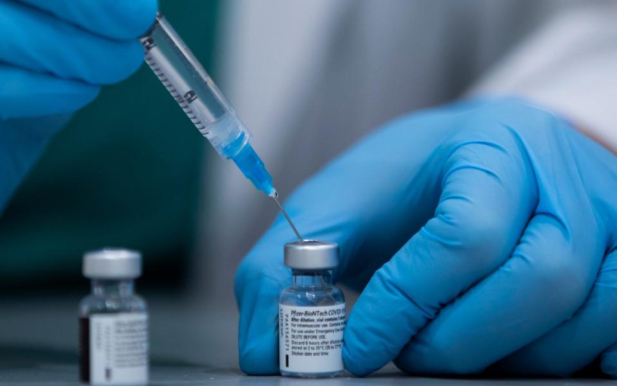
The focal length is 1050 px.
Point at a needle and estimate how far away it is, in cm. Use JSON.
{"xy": [287, 218], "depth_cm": 27.4}
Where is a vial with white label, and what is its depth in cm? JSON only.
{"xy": [310, 312], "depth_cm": 25.1}
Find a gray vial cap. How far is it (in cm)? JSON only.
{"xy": [112, 264], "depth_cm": 22.9}
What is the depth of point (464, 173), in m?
0.264
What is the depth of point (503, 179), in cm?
26.1
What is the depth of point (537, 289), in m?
0.246
